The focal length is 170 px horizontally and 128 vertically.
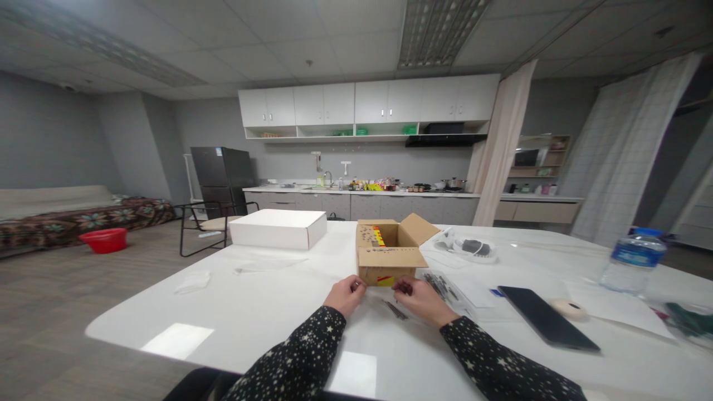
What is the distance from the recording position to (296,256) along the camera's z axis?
653mm

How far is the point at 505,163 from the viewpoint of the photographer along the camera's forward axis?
75.17 inches

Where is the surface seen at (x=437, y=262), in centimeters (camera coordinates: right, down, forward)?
(28.7, 27.6, 61.3)

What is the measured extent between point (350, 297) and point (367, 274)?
8.0 centimetres

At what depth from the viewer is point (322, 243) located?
0.76m

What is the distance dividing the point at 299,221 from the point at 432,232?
1.653 feet

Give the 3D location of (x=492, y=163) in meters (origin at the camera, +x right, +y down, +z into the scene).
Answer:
(1.610, -0.618, 2.067)

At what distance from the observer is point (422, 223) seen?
0.49 m

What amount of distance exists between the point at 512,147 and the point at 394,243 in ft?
6.84

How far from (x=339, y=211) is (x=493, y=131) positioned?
225.5 cm

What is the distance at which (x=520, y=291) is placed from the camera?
0.46 metres

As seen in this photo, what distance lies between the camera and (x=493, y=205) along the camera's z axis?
2.11 meters

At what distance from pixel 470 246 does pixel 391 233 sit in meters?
0.29

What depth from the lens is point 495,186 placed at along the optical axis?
2.02 metres

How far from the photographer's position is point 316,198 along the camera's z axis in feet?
8.10

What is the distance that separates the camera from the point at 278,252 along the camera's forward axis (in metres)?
0.69

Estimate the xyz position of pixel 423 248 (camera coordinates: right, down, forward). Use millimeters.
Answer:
(282, 250, 731)

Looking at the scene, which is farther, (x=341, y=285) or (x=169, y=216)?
(x=169, y=216)

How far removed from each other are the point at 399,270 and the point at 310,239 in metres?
0.39
